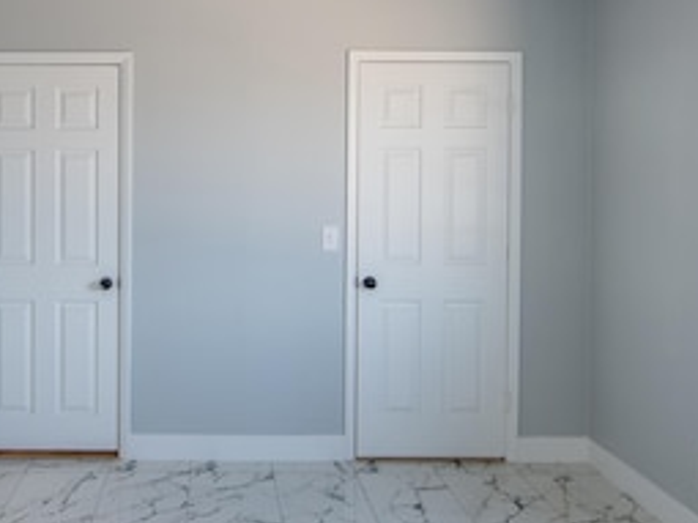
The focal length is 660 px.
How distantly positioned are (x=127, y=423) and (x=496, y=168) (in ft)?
7.67

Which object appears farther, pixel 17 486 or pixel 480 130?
pixel 480 130

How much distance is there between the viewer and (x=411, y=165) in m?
3.57

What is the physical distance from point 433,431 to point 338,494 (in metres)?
0.70

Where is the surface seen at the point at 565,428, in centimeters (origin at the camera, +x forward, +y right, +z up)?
(392, 105, -84)

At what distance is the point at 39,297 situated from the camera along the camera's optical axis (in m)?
3.19

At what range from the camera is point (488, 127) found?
143 inches

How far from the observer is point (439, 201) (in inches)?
143

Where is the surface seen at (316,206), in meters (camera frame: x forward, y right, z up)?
(3.47, -0.21, 0.30)

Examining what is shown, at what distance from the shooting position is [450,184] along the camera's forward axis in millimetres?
3630

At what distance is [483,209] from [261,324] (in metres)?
1.31

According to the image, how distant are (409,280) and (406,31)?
1.30m

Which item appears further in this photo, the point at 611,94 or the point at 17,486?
the point at 611,94

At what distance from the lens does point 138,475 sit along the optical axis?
10.6 feet

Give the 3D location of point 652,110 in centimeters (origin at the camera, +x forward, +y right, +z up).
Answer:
(332, 131, 71)

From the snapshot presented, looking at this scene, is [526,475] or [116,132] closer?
[116,132]

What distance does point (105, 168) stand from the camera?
3175 millimetres

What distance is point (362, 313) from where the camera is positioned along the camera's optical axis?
360 cm

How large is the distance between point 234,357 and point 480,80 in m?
1.93

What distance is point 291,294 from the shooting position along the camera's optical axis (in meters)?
3.50

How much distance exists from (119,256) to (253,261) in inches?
27.6
